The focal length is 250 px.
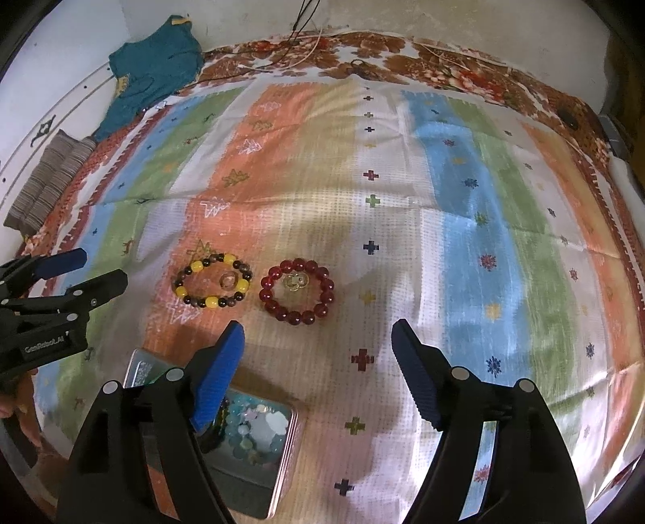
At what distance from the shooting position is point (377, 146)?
0.330m

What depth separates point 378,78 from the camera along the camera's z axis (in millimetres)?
480

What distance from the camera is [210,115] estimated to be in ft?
1.383

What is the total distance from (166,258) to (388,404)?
283 mm

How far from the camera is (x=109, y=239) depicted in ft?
0.931

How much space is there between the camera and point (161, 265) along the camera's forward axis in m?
0.252

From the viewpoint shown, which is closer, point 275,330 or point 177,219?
point 275,330

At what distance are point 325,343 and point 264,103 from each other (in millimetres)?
461

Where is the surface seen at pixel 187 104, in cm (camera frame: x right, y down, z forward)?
(-35.4, -42.0, 48.2)

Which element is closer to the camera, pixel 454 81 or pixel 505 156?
pixel 505 156

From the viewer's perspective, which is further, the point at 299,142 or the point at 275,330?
the point at 299,142

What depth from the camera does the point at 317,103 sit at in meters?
0.405

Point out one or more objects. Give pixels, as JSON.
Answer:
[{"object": "red bead bracelet", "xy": [297, 290]}]

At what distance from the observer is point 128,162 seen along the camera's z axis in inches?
15.23

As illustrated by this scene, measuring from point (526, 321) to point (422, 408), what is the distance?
0.757ft

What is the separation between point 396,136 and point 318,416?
389 millimetres

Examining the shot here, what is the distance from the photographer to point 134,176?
1.157 ft

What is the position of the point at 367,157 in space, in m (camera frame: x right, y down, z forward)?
(0.063, -0.148, 0.319)
